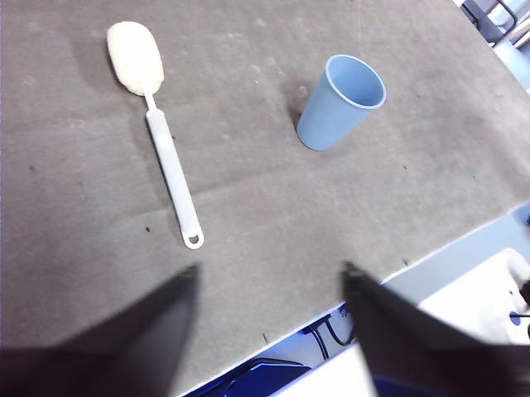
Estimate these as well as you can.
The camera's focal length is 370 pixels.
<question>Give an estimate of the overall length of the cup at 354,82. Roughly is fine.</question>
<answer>About 5 inches.</answer>
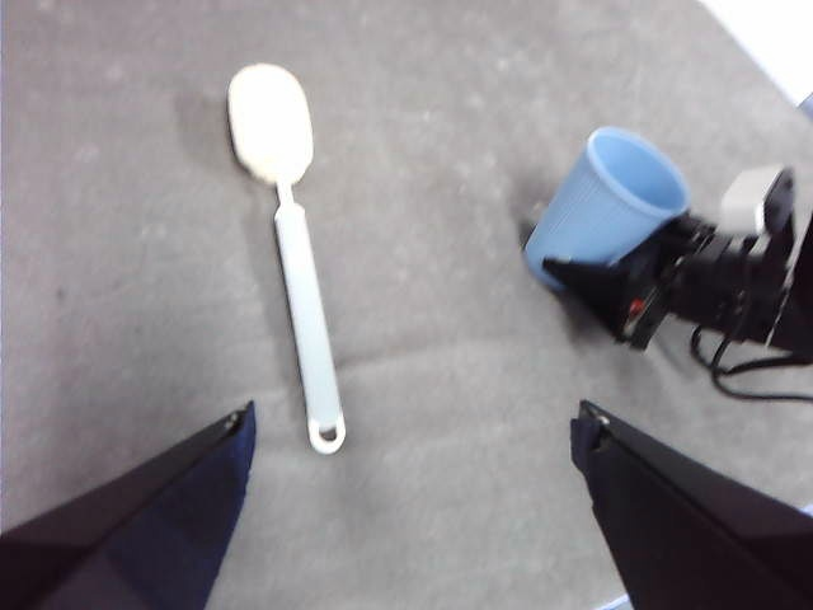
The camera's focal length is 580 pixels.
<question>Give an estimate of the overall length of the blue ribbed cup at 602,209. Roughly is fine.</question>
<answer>About 5 inches.</answer>
